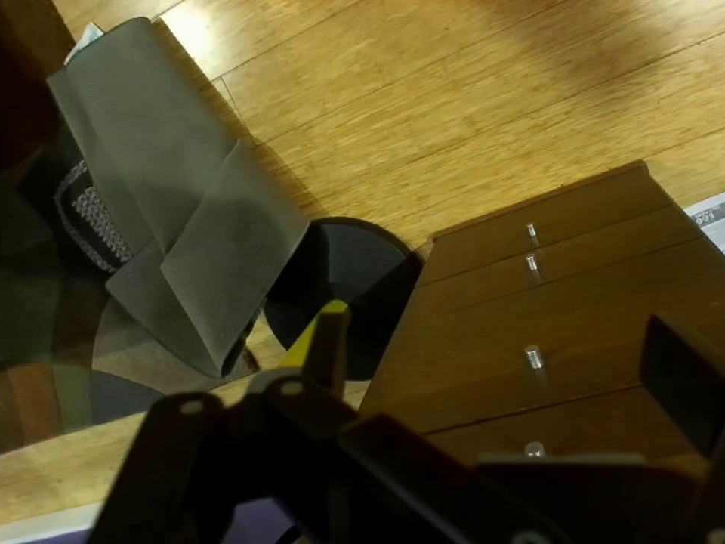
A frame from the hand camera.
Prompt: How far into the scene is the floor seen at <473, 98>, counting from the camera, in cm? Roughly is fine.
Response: Somewhere near 92 centimeters.

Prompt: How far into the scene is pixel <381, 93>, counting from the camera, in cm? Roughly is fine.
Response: Somewhere near 96 centimeters.

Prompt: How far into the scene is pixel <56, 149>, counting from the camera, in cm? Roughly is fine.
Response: Somewhere near 114 centimeters.

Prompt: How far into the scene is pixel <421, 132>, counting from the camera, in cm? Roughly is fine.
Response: Somewhere near 96 centimeters.

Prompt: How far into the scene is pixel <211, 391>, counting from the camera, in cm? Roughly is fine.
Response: Somewhere near 132 centimeters.

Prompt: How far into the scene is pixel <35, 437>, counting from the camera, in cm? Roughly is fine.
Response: Somewhere near 154 centimeters.

